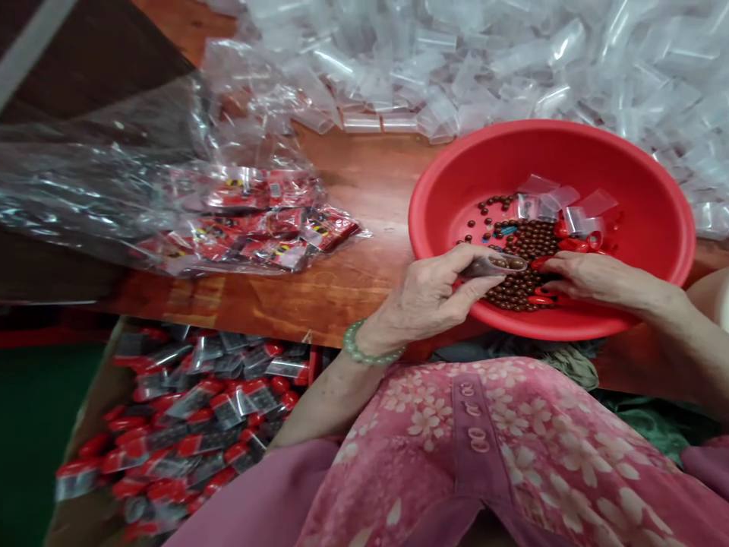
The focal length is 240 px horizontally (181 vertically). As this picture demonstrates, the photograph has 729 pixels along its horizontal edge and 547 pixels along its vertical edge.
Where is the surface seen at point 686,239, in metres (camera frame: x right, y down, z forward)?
(0.355, -0.052, 0.177)

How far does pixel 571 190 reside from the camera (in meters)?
0.285

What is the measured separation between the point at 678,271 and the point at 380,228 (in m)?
0.381

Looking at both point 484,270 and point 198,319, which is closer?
point 484,270

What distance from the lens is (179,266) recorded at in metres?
0.399

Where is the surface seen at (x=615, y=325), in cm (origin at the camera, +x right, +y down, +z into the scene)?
(25.0, 7.2, 18.3)

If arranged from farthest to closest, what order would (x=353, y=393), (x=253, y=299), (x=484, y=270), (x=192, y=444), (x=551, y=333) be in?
(x=192, y=444)
(x=253, y=299)
(x=353, y=393)
(x=551, y=333)
(x=484, y=270)

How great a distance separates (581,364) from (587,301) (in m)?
0.147

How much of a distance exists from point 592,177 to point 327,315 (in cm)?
44.4

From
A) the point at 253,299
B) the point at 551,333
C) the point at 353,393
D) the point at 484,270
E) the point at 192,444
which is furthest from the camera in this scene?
the point at 192,444

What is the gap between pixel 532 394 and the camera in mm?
180

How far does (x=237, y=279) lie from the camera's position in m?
0.413

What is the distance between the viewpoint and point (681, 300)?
0.138 metres

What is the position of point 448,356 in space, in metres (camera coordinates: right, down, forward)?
(0.111, 0.151, 0.316)

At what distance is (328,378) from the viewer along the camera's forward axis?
0.234 m

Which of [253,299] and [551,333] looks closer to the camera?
[551,333]

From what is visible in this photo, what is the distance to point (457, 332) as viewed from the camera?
12.84 inches

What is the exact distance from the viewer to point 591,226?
27.8 centimetres

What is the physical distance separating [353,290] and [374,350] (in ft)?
0.596

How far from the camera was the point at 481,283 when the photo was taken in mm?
174

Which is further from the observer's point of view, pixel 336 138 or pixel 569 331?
pixel 336 138

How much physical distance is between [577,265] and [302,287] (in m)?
0.352

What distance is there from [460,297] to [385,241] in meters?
0.219
